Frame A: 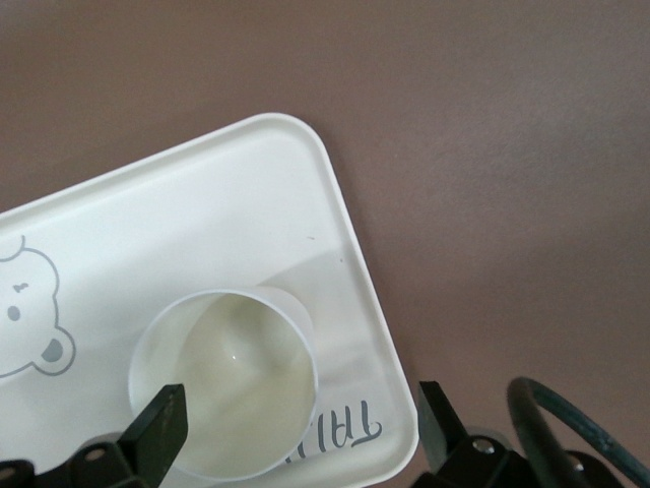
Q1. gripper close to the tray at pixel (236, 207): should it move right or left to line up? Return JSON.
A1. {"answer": "left"}

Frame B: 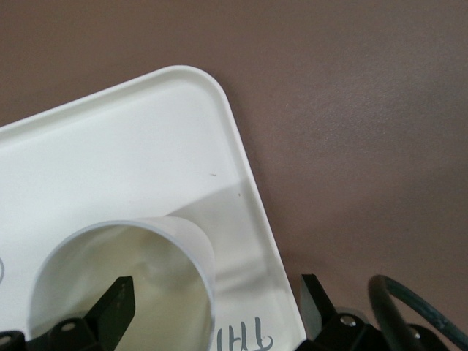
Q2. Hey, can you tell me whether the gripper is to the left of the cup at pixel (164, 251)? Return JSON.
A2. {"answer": false}

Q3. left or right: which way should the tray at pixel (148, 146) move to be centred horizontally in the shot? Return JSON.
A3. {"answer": "right"}

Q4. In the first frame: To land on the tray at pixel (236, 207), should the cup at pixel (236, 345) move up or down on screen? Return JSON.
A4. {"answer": "up"}

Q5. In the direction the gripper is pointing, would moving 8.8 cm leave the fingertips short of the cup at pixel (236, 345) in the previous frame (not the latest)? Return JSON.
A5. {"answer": false}

